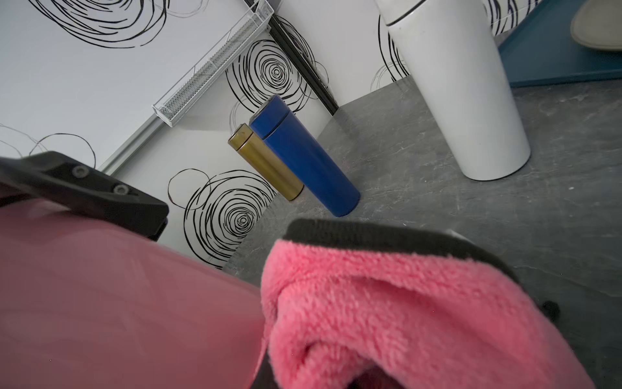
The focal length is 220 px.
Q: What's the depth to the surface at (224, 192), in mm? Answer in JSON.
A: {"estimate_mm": 717}
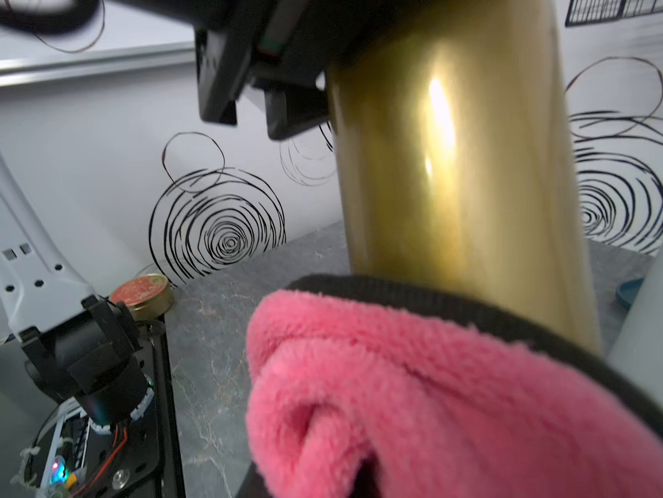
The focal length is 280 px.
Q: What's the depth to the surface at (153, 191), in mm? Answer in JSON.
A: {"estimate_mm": 533}
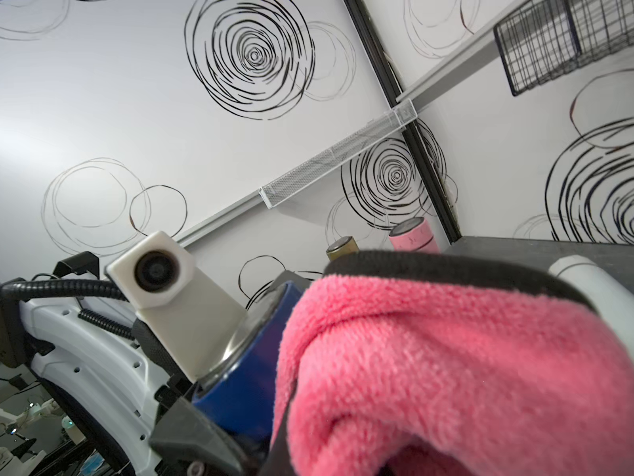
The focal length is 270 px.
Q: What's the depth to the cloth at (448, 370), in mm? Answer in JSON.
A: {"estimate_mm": 55}
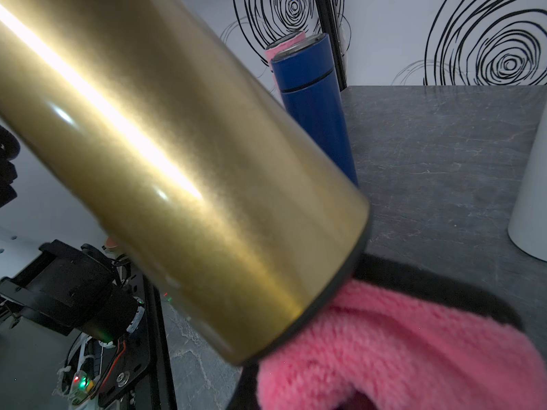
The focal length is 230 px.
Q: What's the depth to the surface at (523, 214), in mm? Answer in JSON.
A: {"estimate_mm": 206}
